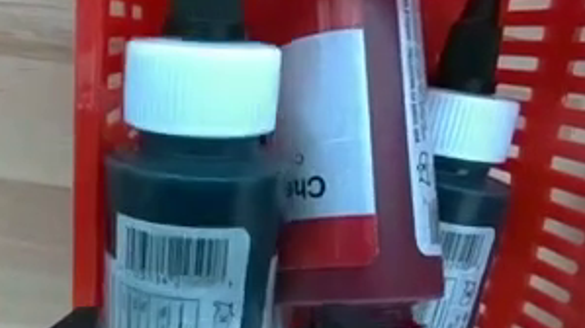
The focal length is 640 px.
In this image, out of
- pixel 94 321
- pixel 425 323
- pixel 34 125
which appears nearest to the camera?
pixel 94 321

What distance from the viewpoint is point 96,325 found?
93 millimetres

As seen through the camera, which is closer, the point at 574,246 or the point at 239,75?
the point at 239,75

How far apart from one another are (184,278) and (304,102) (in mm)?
42

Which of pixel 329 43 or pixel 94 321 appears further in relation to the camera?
pixel 329 43

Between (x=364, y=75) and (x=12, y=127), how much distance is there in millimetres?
94

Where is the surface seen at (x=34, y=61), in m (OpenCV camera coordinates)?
(-0.067, -0.027, 0.160)

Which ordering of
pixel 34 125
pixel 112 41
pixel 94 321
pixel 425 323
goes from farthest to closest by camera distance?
pixel 34 125, pixel 425 323, pixel 112 41, pixel 94 321

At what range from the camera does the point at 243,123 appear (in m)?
0.108

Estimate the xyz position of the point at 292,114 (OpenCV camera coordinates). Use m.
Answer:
(-0.001, -0.010, 0.129)

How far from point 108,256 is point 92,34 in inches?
1.58

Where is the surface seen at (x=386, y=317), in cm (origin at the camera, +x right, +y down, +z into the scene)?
(1.8, 3.0, 12.8)

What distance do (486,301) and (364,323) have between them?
8.6 centimetres

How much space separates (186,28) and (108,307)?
0.174ft

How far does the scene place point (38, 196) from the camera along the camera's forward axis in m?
0.167

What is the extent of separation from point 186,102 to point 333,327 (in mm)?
43

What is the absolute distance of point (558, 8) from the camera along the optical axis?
0.524 feet

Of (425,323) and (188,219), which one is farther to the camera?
(425,323)

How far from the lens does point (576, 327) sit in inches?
5.88

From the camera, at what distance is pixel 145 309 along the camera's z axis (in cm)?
11.1

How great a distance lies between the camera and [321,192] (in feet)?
0.413

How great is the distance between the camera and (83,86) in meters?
0.109

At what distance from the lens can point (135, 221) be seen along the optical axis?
0.351 feet
